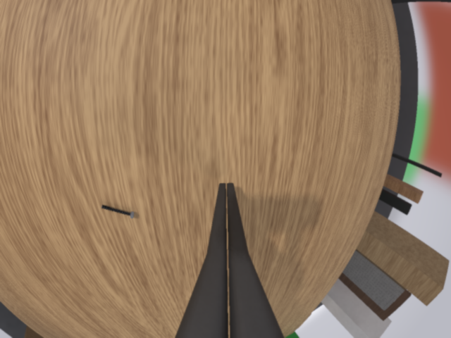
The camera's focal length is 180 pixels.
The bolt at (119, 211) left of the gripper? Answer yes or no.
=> yes
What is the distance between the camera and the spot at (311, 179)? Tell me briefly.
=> That's 0.170 meters.
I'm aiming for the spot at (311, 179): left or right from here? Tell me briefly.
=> Confirmed: right.
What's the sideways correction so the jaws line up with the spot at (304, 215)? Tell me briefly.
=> That's 0.089 meters to the right.
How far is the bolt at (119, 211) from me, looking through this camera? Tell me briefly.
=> It's about 0.107 meters away.
